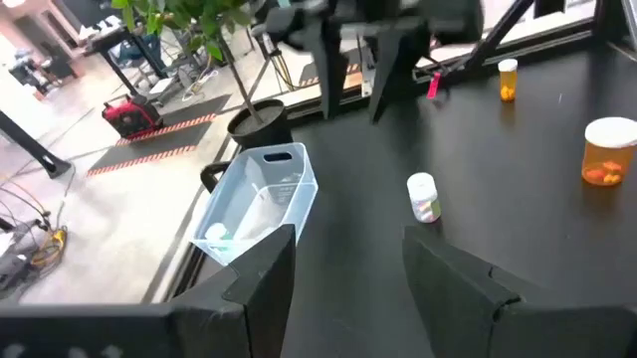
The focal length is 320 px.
1. From the wrist camera's view, if the gripper slides left, is it moving toward or away from the white cap at pixel (611, 130)? Return JSON.
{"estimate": "away from"}
2. If you widened the canvas to add room next to the small bottle at pixel (421, 184) on the side away from the white cap at pixel (611, 130), which edge would you extend, left or right? Return JSON.
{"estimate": "left"}
3. Treating the picture as a map oriented with south at the top, which is further south: the small bottle at pixel (421, 184) or the white cap at pixel (611, 130)? Return JSON.
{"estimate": "the white cap"}
4. To drag the small bottle at pixel (421, 184) toward the centre of the photo, which way should it be pulled, right or left? Return JSON.
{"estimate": "left"}
